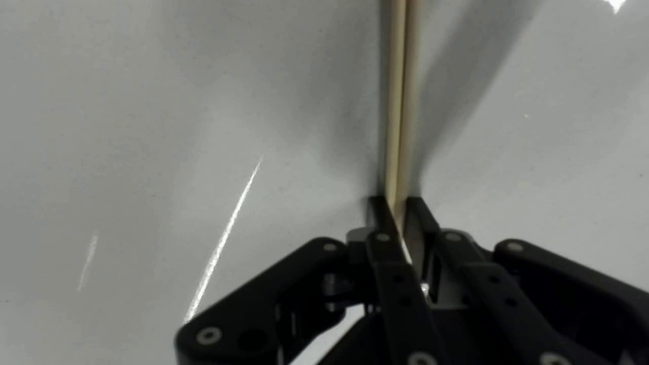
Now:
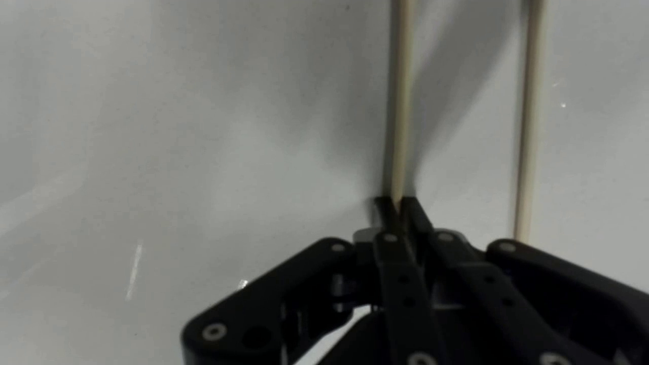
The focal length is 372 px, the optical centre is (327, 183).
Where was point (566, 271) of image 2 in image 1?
on the gripper
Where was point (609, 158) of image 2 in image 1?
[494, 124]
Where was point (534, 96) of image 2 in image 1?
[417, 53]
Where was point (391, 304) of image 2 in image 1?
on the gripper
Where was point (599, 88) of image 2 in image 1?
[481, 48]
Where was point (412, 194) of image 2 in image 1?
moved
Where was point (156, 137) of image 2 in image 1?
[16, 75]
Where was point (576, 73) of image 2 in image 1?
[458, 30]
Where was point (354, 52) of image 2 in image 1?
out of view
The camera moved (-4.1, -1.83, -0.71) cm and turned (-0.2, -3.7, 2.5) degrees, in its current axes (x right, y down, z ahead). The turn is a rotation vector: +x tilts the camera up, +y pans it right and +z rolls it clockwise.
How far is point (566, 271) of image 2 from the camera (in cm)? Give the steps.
Match in image 1: it moves with the camera, so can't triangulate
Depth ≈ 10.8 cm
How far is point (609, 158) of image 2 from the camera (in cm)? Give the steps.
Match in image 1: (494, 124)
Lens distortion: small
Corrected for the turn = (494, 124) rotated by (0.2, 3.7, -2.5) degrees = (521, 113)
Disparity in x = 521 − 609 = -88 px
Pixels from centre = 521 − 327 = 194 px
Depth = (focal length × move right − pixels from centre × move ahead) ÷ disparity = (372 × (-4.1) − 194 × (-0.71)) ÷ (-88) = (-1525.2 − (-137.74)) ÷ (-88) = -1387.46 ÷ (-88) = 15.8 cm
